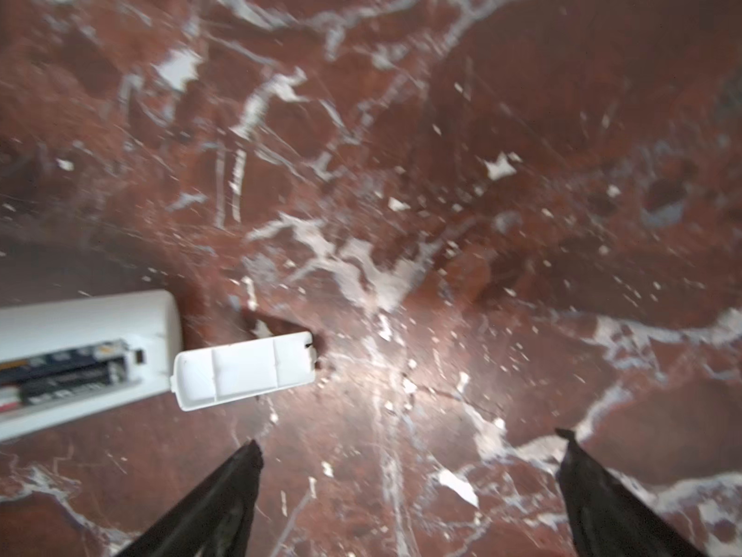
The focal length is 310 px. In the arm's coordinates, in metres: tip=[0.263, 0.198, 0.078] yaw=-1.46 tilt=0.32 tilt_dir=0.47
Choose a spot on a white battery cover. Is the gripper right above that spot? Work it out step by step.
White battery cover: at (244, 370)
Where the gripper would land: (417, 362)
Offset right in the picture ≈ -0.081 m
Offset up in the picture ≈ 0.001 m
Picture right, in the arm's axes = (cos(yaw), sin(yaw)) = (cos(-1.46), sin(-1.46)) = (0.111, -0.994)
Picture up, in the arm's axes = (-sin(yaw), cos(yaw)) = (0.994, 0.111)
Move = offset right × picture right + offset up × picture up = -0.081 × (0.111, -0.994) + 0.001 × (0.994, 0.111) = (-0.008, 0.081) m
New position = tip + move = (0.263, 0.198) + (-0.008, 0.081) = (0.255, 0.279) m
Length of the move = √((-0.008)² + 0.081²) = 0.081 m
Lined up (within 0.02 m)? 0.081 ≥ 0.02, so no
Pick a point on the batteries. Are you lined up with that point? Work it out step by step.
Batteries: at (58, 372)
Where the gripper would land: (417, 362)
Offset right in the picture ≈ -0.136 m
Offset up in the picture ≈ 0.012 m, after correcting for the viewing angle (in raw pixels, the point is below the landing spot)
Picture right, in the arm's axes = (cos(yaw), sin(yaw)) = (cos(-1.46), sin(-1.46)) = (0.111, -0.994)
Picture up, in the arm's axes = (-sin(yaw), cos(yaw)) = (0.994, 0.111)
Move = offset right × picture right + offset up × picture up = -0.136 × (0.111, -0.994) + 0.012 × (0.994, 0.111) = (-0.003, 0.137) m
New position = tip + move = (0.263, 0.198) + (-0.003, 0.137) = (0.260, 0.335) m
Length of the move = √((-0.003)² + 0.137²) = 0.137 m
Lined up (within 0.02 m)? 0.137 ≥ 0.02, so no
